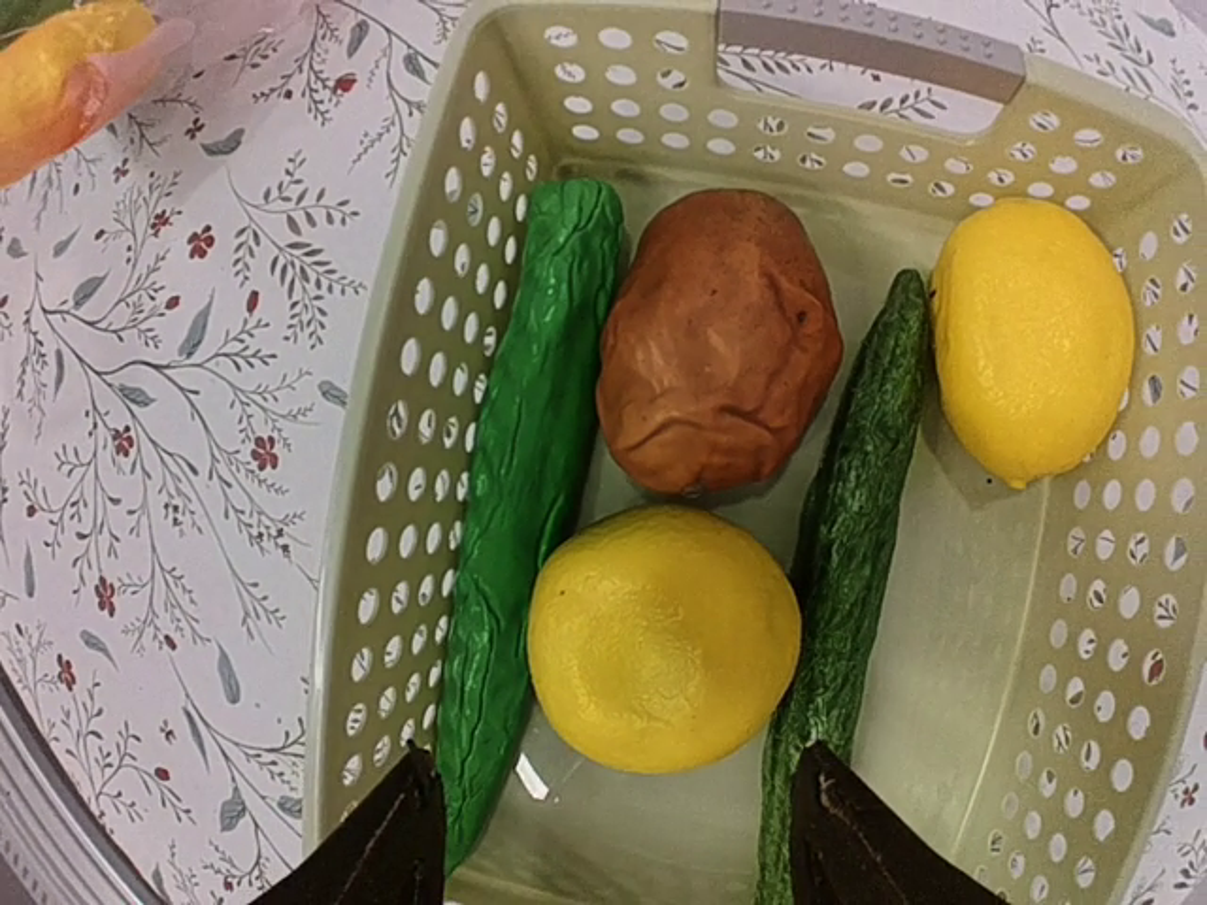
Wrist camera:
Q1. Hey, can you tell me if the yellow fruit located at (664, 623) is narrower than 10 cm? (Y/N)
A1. Y

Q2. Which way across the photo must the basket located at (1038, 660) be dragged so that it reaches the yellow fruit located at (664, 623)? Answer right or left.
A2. Left

